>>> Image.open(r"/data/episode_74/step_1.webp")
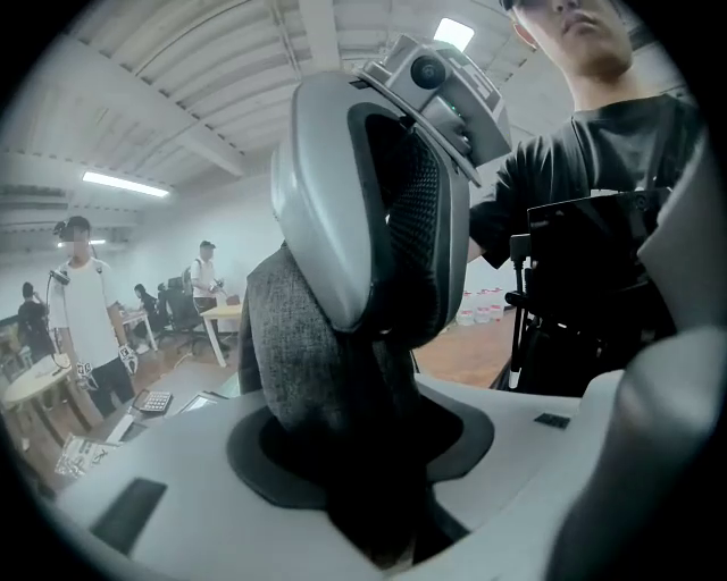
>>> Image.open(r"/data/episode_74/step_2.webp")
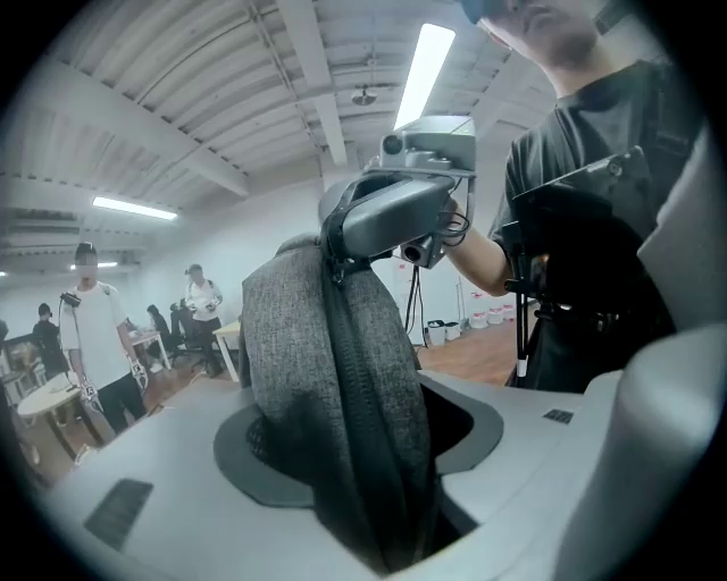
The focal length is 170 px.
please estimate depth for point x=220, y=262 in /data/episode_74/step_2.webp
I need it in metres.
About 2.5 metres
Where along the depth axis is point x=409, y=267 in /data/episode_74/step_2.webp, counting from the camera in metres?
About 2.2 metres
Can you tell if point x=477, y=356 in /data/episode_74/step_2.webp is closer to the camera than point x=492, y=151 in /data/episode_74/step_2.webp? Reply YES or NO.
YES
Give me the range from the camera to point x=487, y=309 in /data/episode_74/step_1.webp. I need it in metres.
About 2.5 metres
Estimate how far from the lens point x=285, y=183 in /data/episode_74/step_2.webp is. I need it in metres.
About 2.3 metres
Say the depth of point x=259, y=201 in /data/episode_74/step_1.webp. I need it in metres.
About 2.2 metres
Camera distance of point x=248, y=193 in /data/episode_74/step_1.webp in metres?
About 2.2 metres
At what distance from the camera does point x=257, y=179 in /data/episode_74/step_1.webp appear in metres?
About 2.2 metres
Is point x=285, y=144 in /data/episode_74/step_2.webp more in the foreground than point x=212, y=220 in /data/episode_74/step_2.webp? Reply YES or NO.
YES
